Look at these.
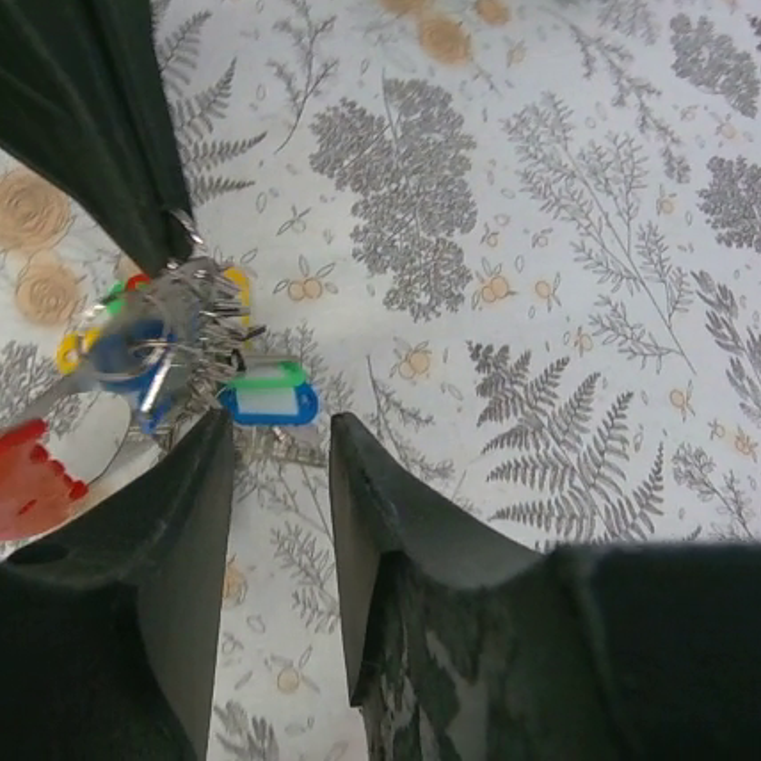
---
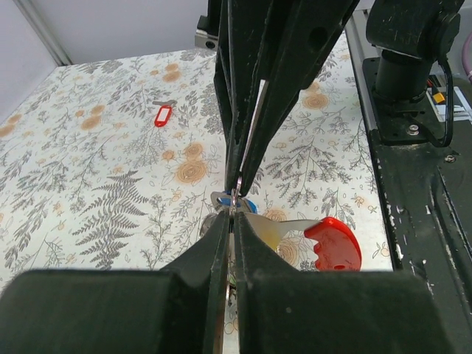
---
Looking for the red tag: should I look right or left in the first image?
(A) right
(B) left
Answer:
B
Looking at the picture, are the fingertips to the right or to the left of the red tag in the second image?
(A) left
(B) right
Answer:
B
